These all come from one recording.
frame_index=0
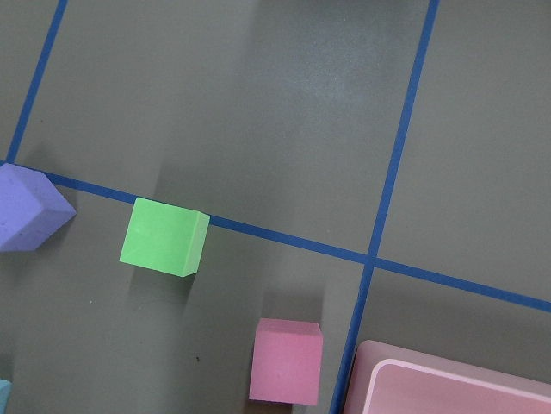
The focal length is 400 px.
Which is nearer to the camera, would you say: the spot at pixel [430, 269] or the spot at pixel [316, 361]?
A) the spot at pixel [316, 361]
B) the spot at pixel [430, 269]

A

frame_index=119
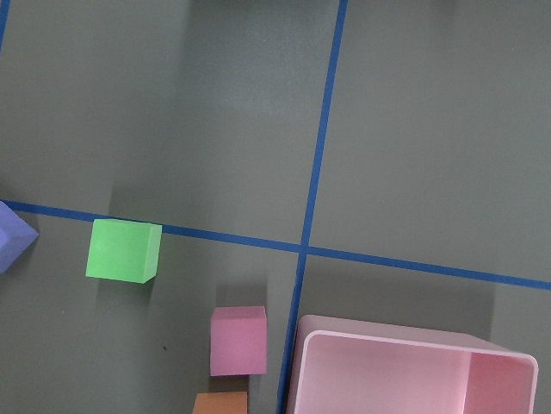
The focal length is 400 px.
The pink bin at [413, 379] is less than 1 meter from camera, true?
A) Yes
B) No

A

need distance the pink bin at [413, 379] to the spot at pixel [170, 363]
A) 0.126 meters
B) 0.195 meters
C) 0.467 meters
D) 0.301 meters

D

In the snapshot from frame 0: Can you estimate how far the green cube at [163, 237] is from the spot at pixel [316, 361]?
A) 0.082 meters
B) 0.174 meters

B

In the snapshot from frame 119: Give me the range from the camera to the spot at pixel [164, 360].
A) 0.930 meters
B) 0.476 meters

B

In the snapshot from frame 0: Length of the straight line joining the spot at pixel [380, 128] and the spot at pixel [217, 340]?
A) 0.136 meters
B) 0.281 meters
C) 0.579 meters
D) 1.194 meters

B

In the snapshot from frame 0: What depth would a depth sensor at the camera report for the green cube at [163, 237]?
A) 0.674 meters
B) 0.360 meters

B

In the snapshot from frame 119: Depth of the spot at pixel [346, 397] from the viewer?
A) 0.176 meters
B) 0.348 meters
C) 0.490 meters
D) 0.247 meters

C

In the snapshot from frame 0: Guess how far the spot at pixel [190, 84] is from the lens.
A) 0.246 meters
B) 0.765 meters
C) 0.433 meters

C

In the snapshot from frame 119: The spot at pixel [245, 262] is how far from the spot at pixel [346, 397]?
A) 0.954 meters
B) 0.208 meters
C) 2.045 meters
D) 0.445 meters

B

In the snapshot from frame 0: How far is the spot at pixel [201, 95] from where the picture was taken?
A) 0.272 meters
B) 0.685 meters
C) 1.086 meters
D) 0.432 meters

D

